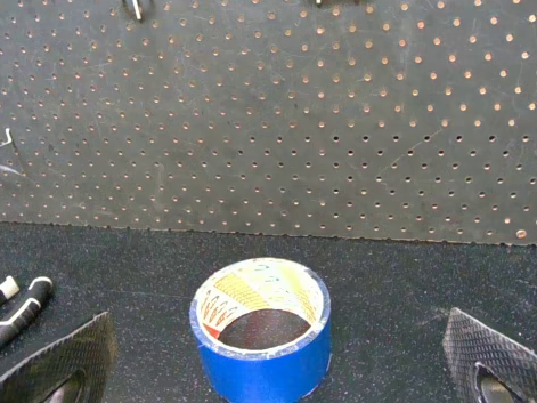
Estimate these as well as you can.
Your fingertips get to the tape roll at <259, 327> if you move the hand 0.019 m to the left, 0.149 m down and 0.135 m forward.
